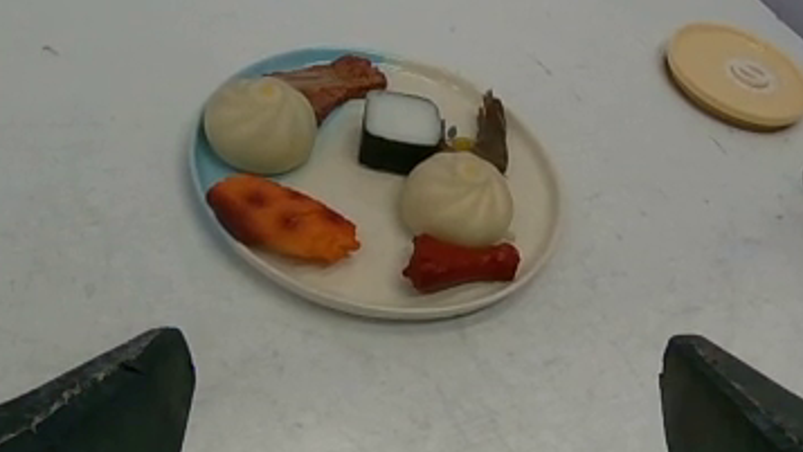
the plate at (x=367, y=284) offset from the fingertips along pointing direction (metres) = 0.186
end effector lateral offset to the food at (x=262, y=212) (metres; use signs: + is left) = 0.088
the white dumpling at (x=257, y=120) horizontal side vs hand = left
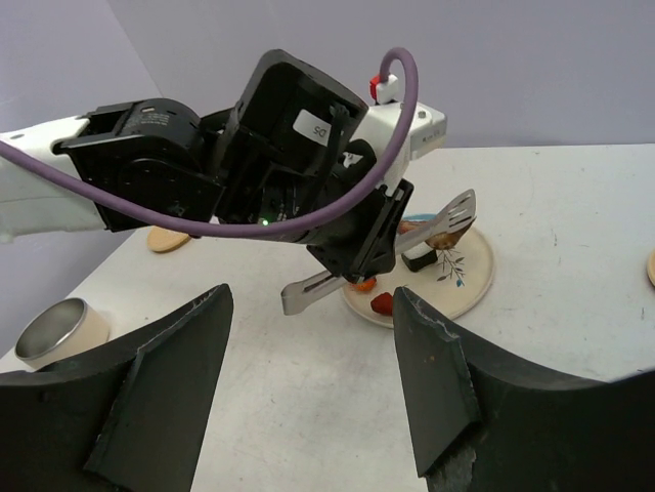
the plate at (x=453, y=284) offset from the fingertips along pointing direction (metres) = 0.208
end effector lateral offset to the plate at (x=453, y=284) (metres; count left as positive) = -0.164
